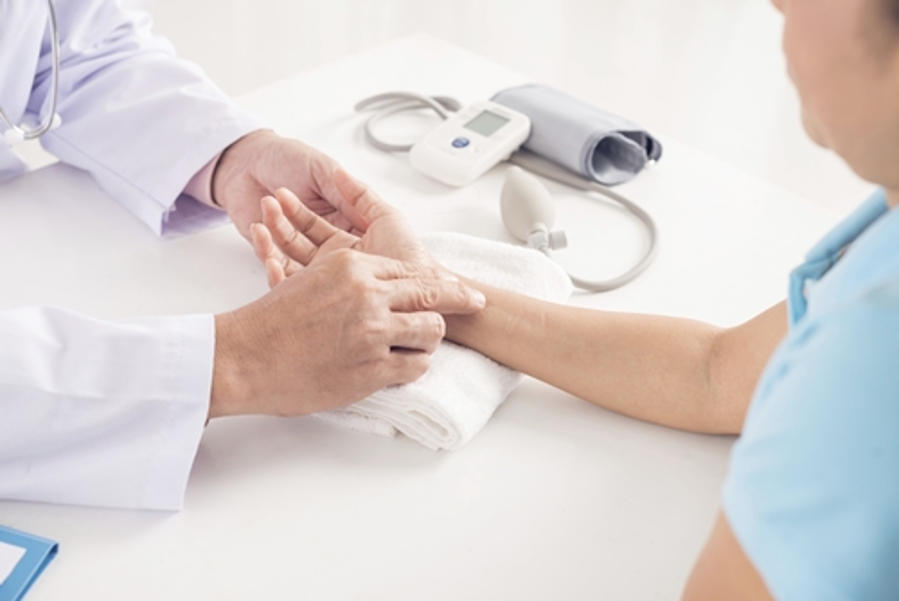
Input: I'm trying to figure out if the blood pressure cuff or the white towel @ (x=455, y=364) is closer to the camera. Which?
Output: The white towel.
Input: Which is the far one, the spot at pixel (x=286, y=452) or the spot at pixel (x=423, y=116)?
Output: The spot at pixel (x=423, y=116).
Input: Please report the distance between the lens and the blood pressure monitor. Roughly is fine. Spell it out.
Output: One thousand three hundred fifty-four millimetres.
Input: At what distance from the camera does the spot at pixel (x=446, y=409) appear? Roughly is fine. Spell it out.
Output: One thousand thirty-six millimetres.
